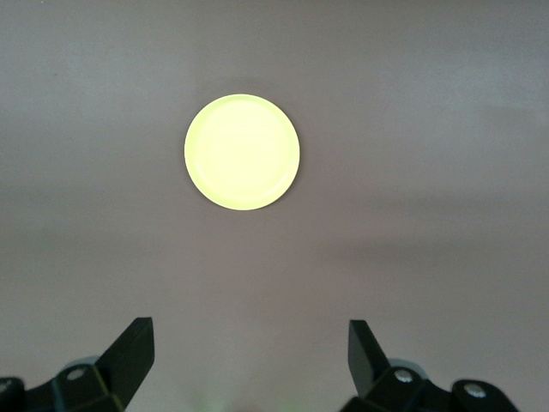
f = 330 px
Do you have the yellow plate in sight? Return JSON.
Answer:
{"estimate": true}
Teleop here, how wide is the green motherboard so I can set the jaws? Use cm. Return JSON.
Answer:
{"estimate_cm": null}
